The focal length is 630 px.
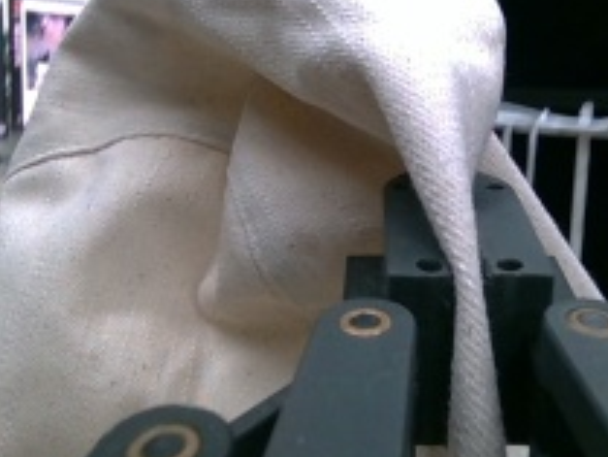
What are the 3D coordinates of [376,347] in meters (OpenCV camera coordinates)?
(0.008, 0.013, 0.070)

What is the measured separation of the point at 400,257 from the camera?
8.6 cm

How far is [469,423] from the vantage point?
8.2 cm

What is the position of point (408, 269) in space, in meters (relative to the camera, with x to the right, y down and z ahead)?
(0.014, 0.005, 0.083)

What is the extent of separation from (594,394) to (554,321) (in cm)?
1.3

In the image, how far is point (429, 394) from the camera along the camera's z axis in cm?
8.5

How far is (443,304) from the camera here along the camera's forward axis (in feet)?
0.27

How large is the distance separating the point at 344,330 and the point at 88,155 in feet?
0.40

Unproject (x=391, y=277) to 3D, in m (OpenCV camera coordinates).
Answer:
(0.012, 0.006, 0.082)

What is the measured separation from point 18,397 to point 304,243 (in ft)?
0.24

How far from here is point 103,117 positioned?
0.18 metres

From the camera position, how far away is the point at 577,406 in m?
0.06

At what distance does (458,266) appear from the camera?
3.34 inches

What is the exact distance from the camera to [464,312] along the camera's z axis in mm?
83

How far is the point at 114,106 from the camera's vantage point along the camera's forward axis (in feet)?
0.58

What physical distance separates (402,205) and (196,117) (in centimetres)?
8.8
